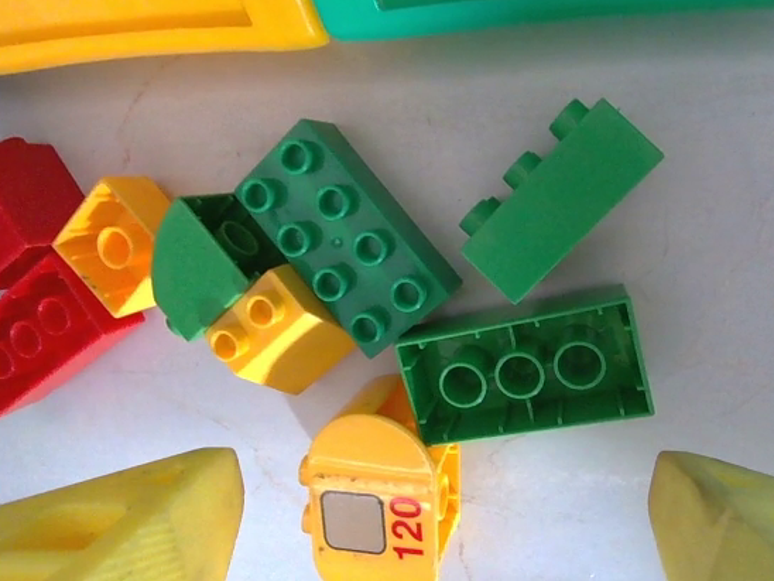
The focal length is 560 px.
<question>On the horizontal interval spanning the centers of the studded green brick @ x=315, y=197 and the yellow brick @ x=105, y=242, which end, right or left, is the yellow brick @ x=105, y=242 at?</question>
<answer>Left.</answer>
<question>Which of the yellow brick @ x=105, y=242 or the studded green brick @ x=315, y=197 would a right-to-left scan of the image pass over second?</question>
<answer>The yellow brick.</answer>
